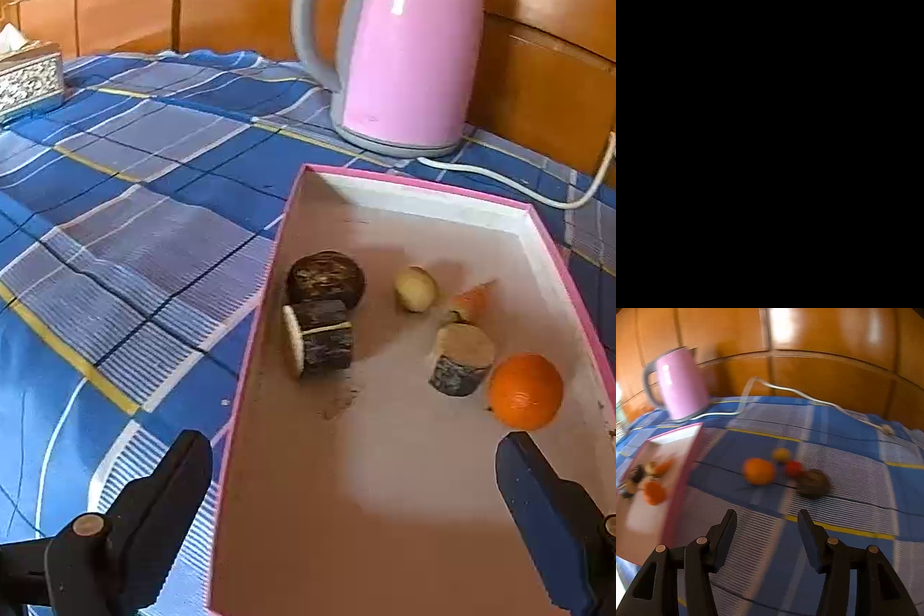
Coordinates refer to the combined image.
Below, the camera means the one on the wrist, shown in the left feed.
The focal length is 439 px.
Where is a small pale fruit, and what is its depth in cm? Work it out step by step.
Position in the image: (415, 287)
Edges: (399, 274), (432, 306)
Size in the image = √((432 - 399)² + (306 - 274)²) = 46 px
Physical size ≈ 2.6 cm
Distance = focal length · physical size / size in the image = 439 · 2.6 / 46 = 24.8 cm
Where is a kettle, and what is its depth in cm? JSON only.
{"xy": [399, 33], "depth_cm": 33.1}
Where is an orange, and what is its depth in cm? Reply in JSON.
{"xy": [526, 391], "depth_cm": 18.8}
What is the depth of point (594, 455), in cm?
19.9
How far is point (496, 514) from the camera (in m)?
0.173
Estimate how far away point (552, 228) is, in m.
0.366
